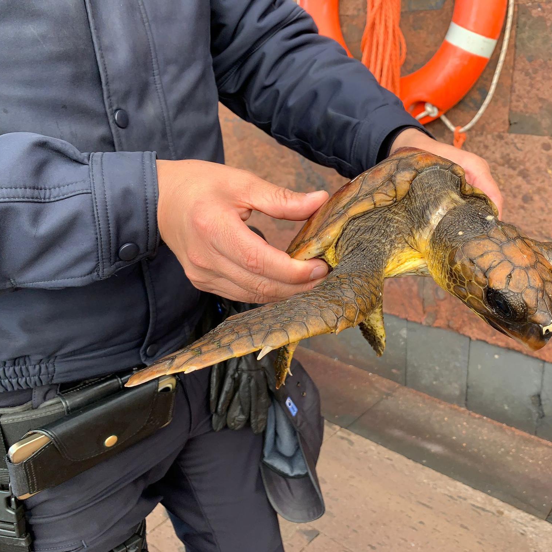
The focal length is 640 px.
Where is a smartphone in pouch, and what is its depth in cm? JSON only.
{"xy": [43, 439], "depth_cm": 53.8}
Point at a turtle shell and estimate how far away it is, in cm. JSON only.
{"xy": [368, 198], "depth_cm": 65.7}
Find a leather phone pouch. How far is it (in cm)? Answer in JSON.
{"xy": [91, 435], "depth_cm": 56.0}
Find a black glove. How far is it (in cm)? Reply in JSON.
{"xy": [240, 380], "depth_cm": 69.4}
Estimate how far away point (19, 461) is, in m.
0.526
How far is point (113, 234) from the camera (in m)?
0.489
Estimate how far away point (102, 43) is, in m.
0.541
